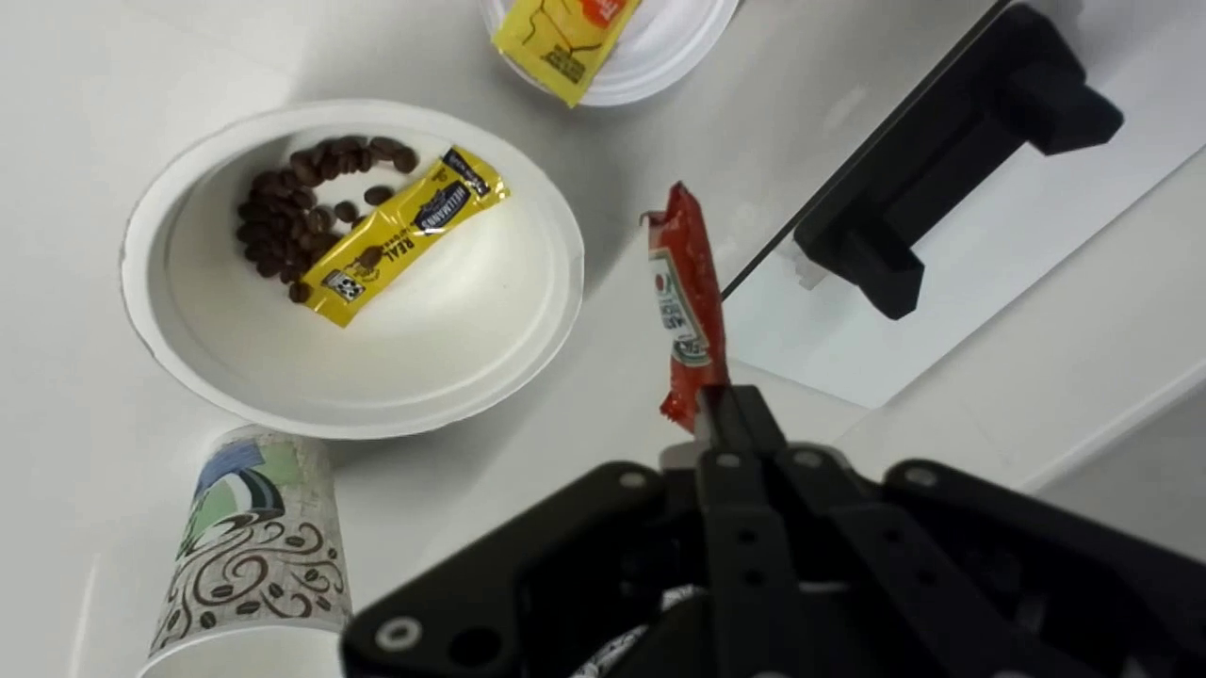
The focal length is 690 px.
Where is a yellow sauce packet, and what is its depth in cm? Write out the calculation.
Position in the image: (405, 236)
Opposite edges: (373, 209), (415, 260)
Span in the image = √((415 - 373)² + (260 - 209)²) = 66 px
Real span ≈ 2.5 cm
Distance = focal length × real span / span in the image = 690 × 2.5 / 66 = 26.1 cm
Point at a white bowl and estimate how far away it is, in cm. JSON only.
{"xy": [471, 321], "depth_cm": 31.0}
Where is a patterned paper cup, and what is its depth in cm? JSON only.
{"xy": [259, 546], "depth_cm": 30.6}
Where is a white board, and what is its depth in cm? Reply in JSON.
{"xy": [829, 349], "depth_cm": 44.3}
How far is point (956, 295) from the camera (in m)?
0.44
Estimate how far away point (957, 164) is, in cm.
32.4
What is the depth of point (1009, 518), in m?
0.11
